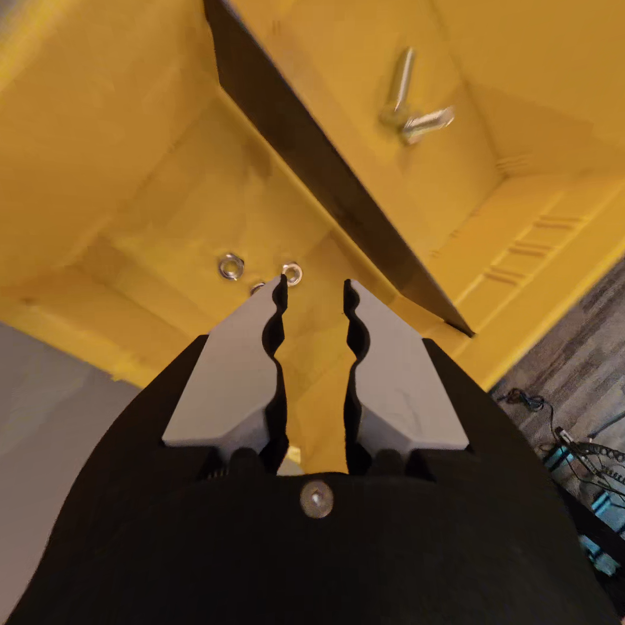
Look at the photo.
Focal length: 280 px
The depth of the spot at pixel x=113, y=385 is 19.7cm.
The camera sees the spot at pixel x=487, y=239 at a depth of 20.3cm.
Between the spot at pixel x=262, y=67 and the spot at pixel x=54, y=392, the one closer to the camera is the spot at pixel x=262, y=67.
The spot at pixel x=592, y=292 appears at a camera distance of 142.9cm.
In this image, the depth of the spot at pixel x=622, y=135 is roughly 15.3cm.
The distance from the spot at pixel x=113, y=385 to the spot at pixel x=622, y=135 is 35.2cm.
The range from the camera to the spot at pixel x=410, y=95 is 18.3cm.
